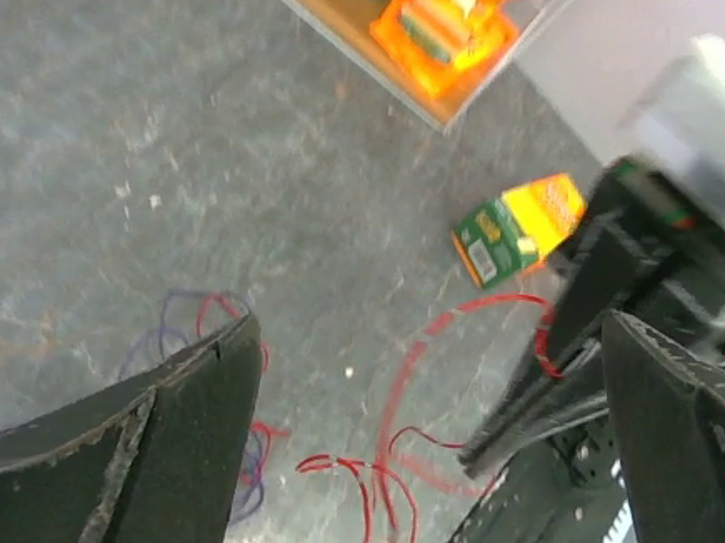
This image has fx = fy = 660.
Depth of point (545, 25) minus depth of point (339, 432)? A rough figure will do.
Roughly 266 mm farther from the camera.
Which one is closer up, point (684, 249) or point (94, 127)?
It looks like point (684, 249) is nearer.
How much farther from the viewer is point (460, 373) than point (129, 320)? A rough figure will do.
Point (460, 373) is 98 mm farther back.
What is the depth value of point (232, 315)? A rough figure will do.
Depth: 516 mm.
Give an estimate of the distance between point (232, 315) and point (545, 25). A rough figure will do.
Straight line: 540 mm.
